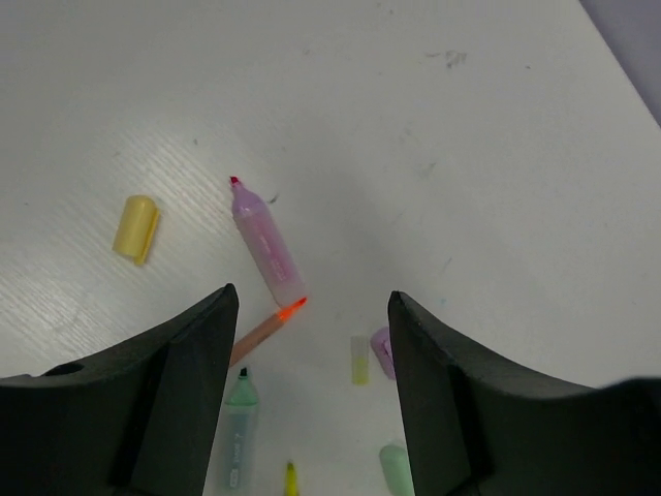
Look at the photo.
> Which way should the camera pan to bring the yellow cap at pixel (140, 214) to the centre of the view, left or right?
left
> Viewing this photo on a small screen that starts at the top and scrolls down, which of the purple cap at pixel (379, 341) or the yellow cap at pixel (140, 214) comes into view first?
the yellow cap
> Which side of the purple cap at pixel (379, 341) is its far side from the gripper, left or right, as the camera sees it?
right
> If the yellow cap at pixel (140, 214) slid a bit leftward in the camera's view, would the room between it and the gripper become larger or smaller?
larger
